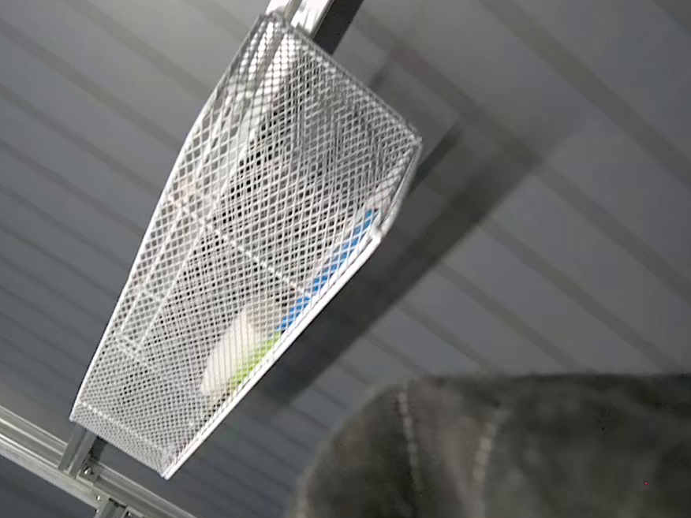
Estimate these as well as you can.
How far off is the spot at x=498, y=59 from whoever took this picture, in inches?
13.0 inches or so.
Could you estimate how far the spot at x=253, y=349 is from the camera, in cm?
37.0 centimetres or so.
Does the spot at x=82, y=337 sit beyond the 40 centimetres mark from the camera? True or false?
True
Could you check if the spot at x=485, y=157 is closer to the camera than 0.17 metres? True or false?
False
